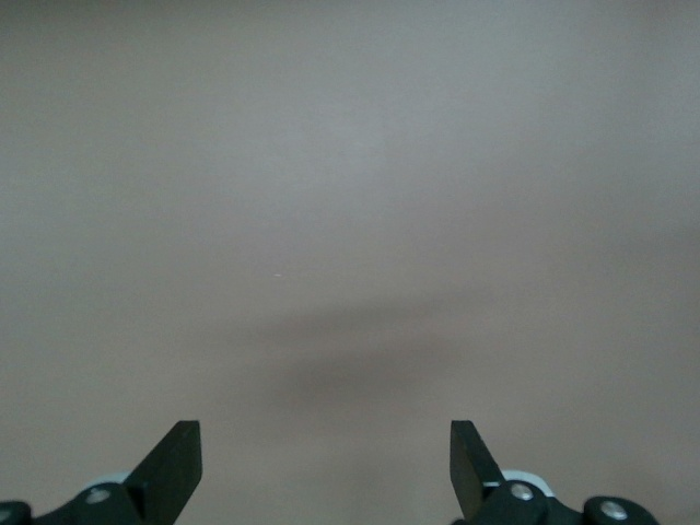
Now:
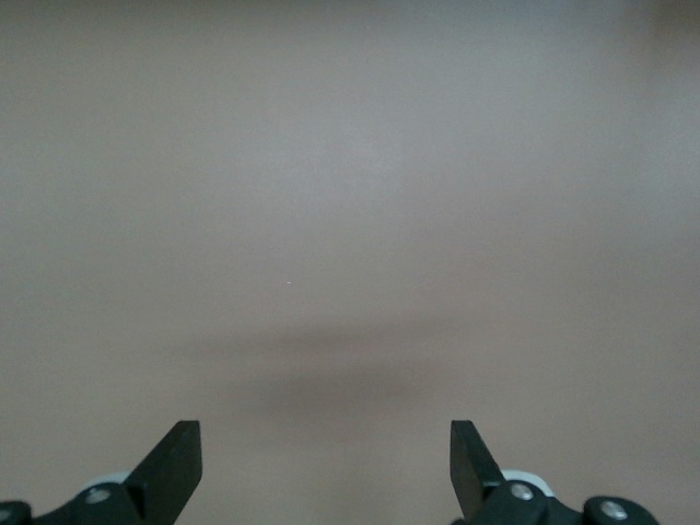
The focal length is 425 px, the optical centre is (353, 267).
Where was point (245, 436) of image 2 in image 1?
[257, 434]
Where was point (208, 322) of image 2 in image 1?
[207, 322]
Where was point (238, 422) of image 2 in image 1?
[249, 420]
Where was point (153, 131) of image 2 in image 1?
[130, 132]
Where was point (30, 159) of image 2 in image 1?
[13, 173]
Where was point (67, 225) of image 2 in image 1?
[57, 237]
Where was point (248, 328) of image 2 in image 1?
[248, 325]
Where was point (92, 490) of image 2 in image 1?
on the gripper
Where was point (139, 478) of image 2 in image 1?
on the gripper
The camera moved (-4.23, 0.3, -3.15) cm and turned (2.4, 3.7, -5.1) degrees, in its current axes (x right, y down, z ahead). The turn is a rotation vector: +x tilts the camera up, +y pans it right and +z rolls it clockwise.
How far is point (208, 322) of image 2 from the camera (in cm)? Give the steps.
In image 1: (207, 322)
Lens distortion: small
With the camera's turn undone = (207, 322) rotated by (-2.4, -3.7, 5.1) degrees = (169, 327)
Shift in x = 169 - 208 = -39 px
Pixels from centre = 169 - 353 = -184 px
Depth = (focal length × move right - pixels from centre × move ahead) / shift = (425 × (-4.23) - (-184) × (-3.15)) / (-39) = (-1797.75 - 579.6) / (-39) = -2377.35 / (-39) = 61.0 cm
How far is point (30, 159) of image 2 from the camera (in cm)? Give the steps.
In image 1: (13, 173)
Lens distortion: small
With the camera's turn undone = (13, 173) rotated by (-2.4, -3.7, 5.1) degrees = (-21, 154)
Shift in x = -21 - 30 = -51 px
Pixels from centre = -21 - 353 = -374 px
Depth = (focal length × move right - pixels from centre × move ahead) / shift = (425 × (-4.23) - (-374) × (-3.15)) / (-51) = (-1797.75 - 1178.1) / (-51) = -2975.85 / (-51) = 58.4 cm
